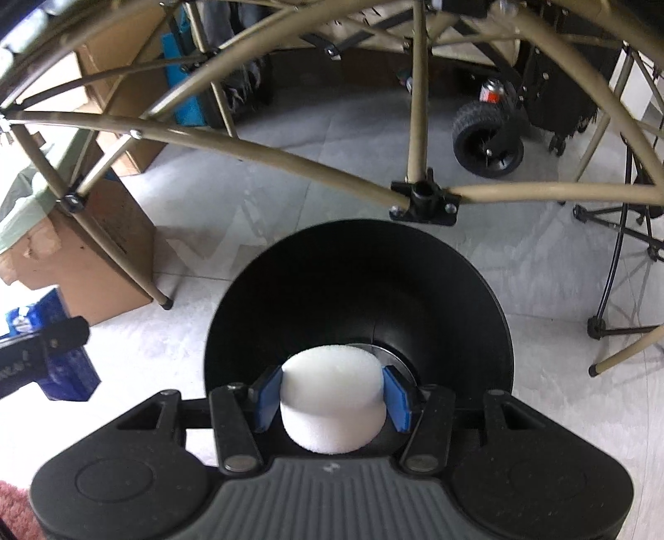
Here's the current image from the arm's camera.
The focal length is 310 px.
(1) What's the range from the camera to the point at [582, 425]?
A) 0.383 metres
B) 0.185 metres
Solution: A
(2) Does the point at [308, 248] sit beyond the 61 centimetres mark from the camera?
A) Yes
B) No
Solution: B
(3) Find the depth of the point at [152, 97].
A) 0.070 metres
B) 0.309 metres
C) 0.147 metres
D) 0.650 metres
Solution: D
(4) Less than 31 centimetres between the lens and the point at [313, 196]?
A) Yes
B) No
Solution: B
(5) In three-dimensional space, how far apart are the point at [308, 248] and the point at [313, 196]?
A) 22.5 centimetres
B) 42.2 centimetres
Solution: B
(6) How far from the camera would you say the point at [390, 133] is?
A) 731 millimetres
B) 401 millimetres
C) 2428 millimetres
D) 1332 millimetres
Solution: A
